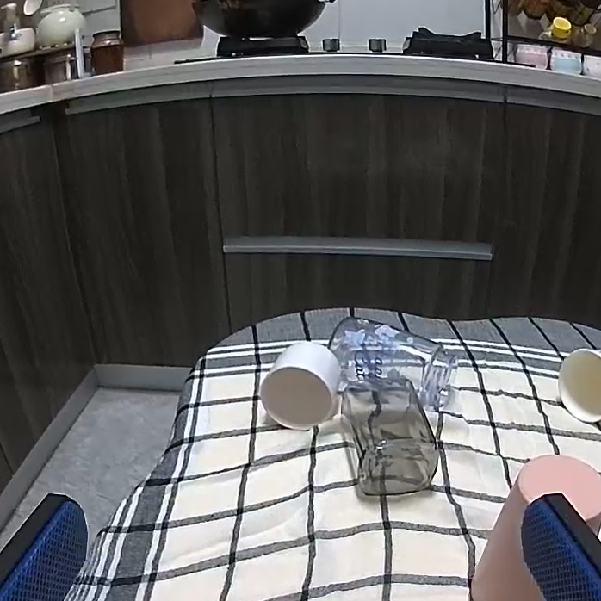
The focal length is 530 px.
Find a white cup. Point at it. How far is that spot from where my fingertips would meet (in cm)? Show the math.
Where the fingertips would meet: pixel (303, 485), depth ≈ 13.1 cm
White cup: pixel (300, 384), depth ≈ 48.2 cm
Ahead = object depth − fingertip depth = 48.2 − 13.1 = 35.1 cm
Right of the fingertips ≈ -0.3 cm
Down from the fingertips ≈ -0.1 cm
Total distance = √(ahead² + right² + down²) = √(35.1² + (-0.3)² + (-0.1)²) = 35.1 cm
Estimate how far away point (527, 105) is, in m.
0.942
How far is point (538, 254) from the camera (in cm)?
110.1
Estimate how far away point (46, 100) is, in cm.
98.5
